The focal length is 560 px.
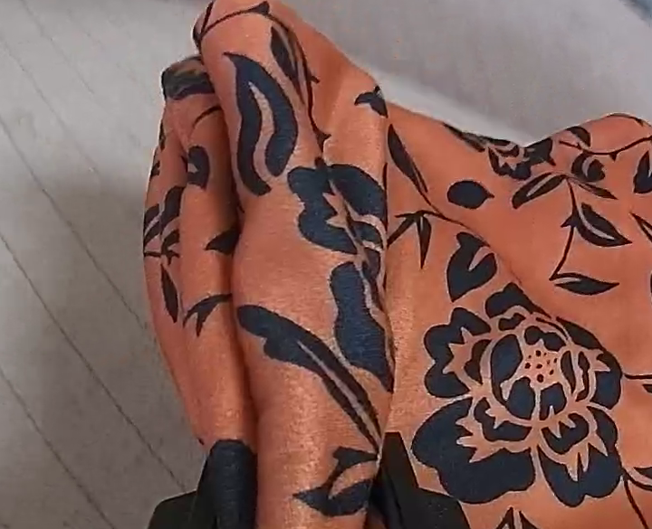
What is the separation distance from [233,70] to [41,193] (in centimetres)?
18.7

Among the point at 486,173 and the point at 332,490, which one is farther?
the point at 486,173

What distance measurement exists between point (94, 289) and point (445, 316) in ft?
0.521

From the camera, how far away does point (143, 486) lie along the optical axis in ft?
0.636

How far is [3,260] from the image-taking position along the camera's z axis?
8.73 inches

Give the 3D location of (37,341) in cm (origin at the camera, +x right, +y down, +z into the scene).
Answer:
(-11.9, 3.0, 20.8)

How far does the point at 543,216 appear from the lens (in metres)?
0.204

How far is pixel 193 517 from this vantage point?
8.8 cm

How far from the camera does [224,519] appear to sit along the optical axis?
0.287ft

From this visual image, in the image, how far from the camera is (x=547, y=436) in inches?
5.89

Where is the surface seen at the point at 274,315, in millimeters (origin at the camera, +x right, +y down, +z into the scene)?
(-9, 9, 98)

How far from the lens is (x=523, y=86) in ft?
1.941

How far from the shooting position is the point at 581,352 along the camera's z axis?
169 mm

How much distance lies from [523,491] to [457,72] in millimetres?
517

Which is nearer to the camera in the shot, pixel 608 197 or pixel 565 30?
pixel 608 197

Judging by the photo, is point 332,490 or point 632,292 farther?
point 632,292

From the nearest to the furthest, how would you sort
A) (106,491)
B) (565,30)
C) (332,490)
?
(332,490), (106,491), (565,30)

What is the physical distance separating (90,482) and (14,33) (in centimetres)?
29.4

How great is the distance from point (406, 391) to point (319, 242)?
60 millimetres

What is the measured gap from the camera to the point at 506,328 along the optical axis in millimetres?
166

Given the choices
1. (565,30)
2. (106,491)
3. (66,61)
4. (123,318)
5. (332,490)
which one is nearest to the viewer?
(332,490)

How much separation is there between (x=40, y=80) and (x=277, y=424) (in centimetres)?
29.8

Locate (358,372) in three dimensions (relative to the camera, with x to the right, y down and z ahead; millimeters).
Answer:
(6, 19, 99)
